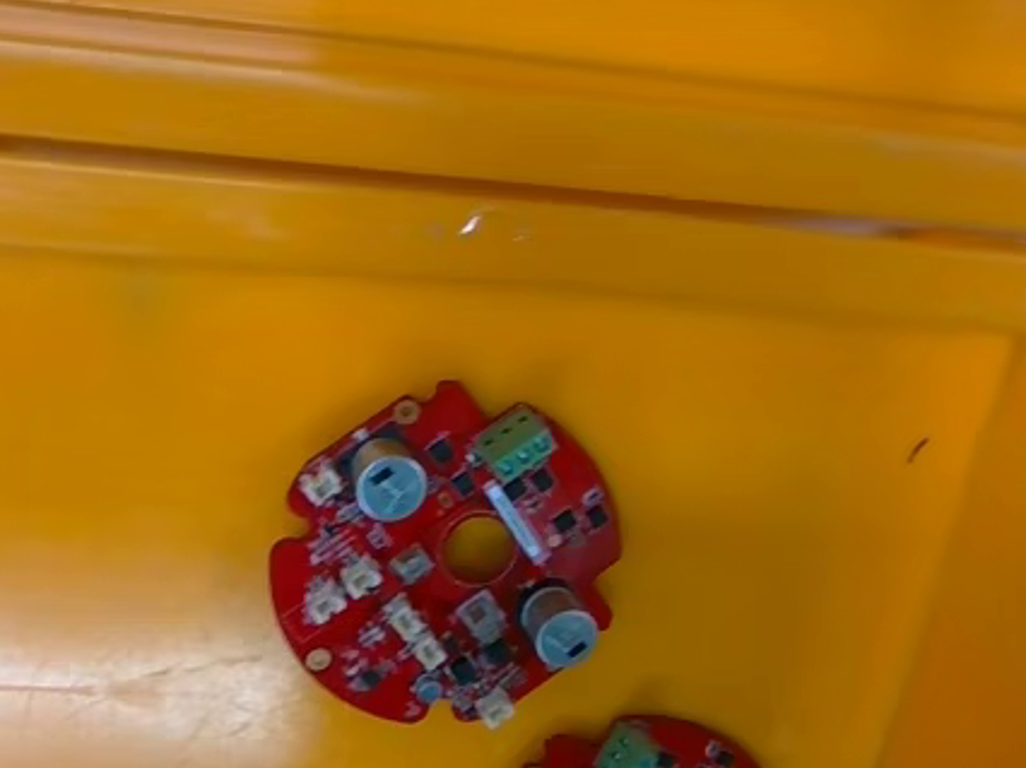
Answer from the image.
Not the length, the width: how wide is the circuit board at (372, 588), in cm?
9.0
